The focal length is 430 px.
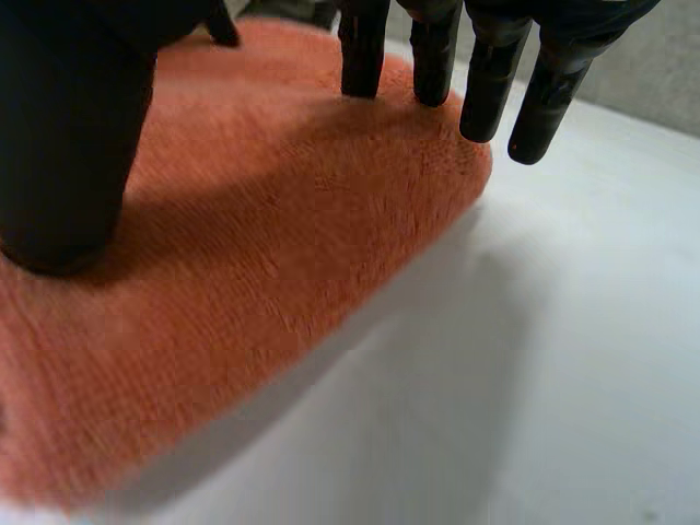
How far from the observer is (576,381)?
14.3cm

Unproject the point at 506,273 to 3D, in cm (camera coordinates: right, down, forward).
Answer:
(7.0, 0.7, 18.7)

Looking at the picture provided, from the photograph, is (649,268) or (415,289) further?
(649,268)

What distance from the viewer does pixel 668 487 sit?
119 millimetres

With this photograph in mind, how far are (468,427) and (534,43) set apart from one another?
0.58 metres

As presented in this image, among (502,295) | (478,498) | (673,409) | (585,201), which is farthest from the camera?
(585,201)

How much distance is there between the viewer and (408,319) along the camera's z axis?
15.6 cm

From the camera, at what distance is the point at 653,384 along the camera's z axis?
0.15 meters

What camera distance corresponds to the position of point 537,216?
0.775 ft

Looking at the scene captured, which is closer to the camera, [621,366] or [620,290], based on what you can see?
[621,366]

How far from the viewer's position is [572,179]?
29.1 centimetres

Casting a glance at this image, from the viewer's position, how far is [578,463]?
119 millimetres

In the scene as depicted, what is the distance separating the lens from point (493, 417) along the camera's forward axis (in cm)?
12.8

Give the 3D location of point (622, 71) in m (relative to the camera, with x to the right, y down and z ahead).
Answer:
(0.325, -0.220, 0.502)

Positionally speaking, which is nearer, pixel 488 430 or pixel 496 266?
pixel 488 430

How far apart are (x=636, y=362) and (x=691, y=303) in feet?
0.21

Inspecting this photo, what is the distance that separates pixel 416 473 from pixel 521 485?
27mm

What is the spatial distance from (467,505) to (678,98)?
557mm

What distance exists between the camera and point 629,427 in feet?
0.43

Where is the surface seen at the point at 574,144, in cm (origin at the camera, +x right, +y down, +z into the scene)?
(19.4, -9.7, 36.4)

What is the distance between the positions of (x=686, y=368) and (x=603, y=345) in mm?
30

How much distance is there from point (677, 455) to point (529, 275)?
3.26 inches

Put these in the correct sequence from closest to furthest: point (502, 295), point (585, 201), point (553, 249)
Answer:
1. point (502, 295)
2. point (553, 249)
3. point (585, 201)
